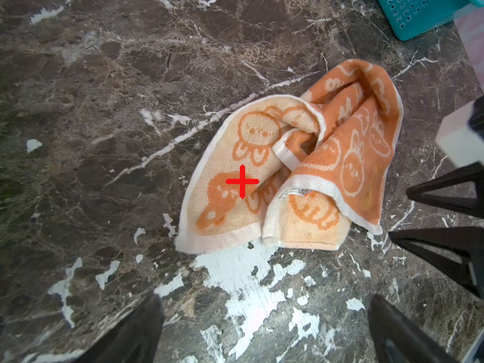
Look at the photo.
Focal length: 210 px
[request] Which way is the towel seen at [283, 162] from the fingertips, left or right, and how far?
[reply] For the towel seen at [283, 162]: 2.3 cm to the right.
